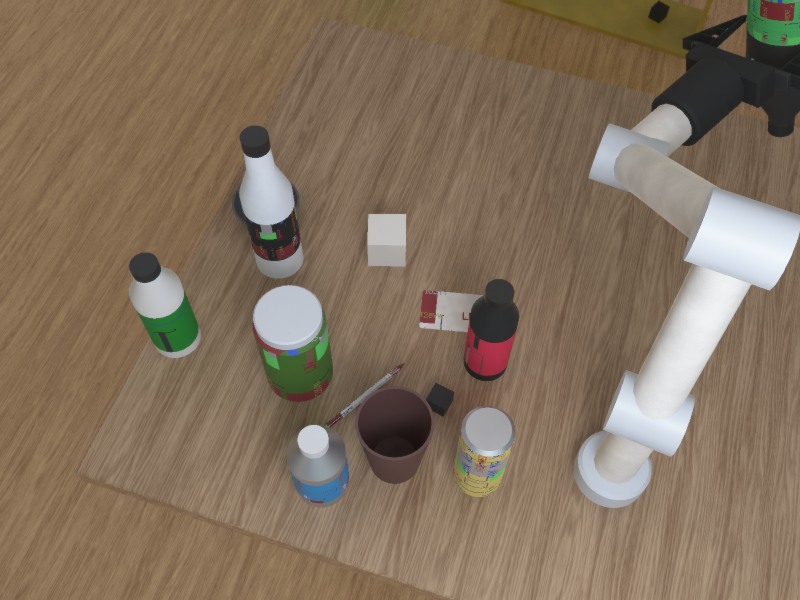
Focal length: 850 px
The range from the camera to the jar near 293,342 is 33.9 inches.
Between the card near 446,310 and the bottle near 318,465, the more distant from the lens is the card.
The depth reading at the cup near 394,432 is 37.3 inches.
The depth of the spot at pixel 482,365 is 38.0 inches.
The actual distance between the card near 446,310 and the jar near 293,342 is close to 9.8 inches.
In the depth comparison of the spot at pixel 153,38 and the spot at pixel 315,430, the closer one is the spot at pixel 315,430.
